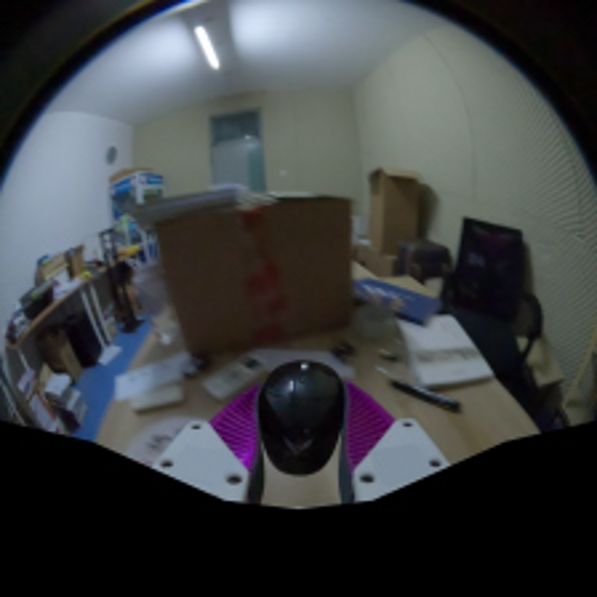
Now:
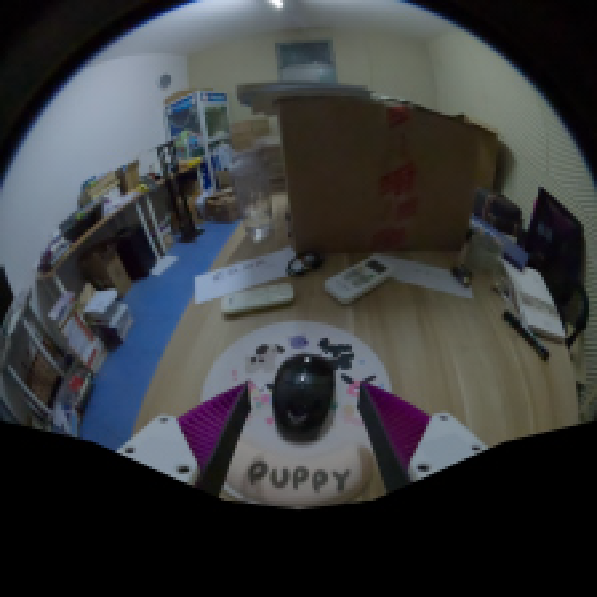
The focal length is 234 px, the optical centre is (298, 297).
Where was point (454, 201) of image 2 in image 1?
[328, 283]
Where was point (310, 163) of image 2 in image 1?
[183, 280]
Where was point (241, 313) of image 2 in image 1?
[146, 409]
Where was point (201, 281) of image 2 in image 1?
[120, 381]
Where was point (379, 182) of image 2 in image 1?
[245, 286]
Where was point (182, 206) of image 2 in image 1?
[123, 296]
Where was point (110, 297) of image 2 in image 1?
[65, 381]
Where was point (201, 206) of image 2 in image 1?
[140, 297]
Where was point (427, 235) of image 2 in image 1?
[307, 322]
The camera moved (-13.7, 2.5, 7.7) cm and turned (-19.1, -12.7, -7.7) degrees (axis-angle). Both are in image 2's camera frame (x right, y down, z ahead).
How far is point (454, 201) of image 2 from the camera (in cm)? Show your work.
Same point in image 1: (328, 283)
Lens distortion: too large to triangulate
Depth ≈ 37.6 cm
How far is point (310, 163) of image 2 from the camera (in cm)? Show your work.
Same point in image 1: (183, 280)
Lens distortion: too large to triangulate
Depth ≈ 34.9 cm
